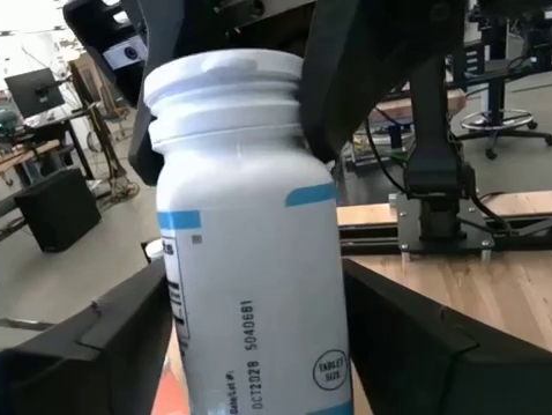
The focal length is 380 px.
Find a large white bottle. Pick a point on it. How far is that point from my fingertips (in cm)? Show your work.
Where the fingertips would meet: pixel (262, 276), depth ≈ 11.0 cm
Large white bottle: pixel (244, 192), depth ≈ 7.4 cm
Ahead = object depth - fingertip depth = 7.4 - 11.0 = -3.6 cm
Right of the fingertips ≈ -0.7 cm
Down from the fingertips ≈ -2.3 cm
Total distance = √(ahead² + right² + down²) = √((-3.6)² + (-0.7)² + (-2.3)²) = 4.3 cm
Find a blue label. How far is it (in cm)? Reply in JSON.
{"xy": [174, 220], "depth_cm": 7.8}
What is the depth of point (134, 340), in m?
0.07
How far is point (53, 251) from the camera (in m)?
3.24
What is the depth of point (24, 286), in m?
2.79
